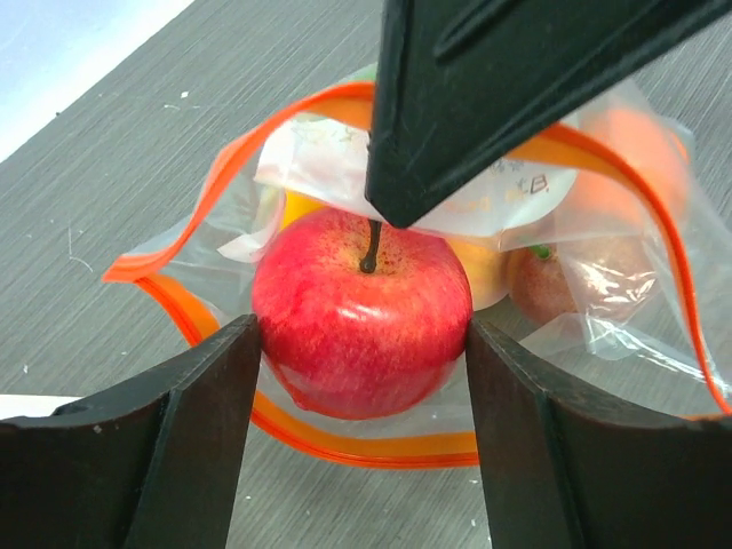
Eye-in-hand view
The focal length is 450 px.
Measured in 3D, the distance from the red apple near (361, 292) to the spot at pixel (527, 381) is 2 in.
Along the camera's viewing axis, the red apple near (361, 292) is 5 in out.
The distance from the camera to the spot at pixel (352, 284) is 5 in.
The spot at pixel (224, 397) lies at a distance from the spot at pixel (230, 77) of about 16 in.
